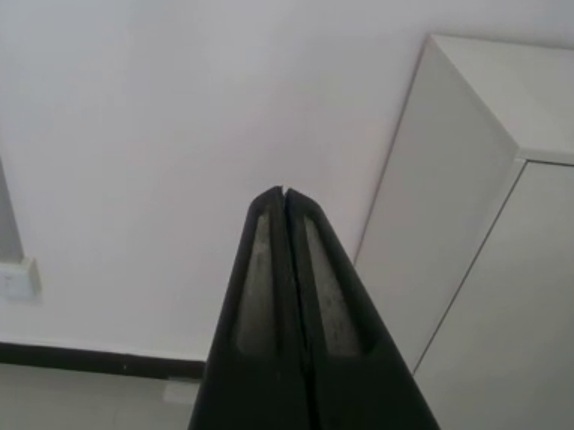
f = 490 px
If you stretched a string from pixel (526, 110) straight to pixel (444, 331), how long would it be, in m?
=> 0.214 meters
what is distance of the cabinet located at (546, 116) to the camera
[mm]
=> 423 millimeters
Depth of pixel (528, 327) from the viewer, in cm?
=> 49.5 centimeters
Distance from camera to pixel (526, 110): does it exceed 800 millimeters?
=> nope
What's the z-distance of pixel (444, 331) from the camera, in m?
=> 0.487 meters
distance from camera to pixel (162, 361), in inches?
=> 37.5 inches
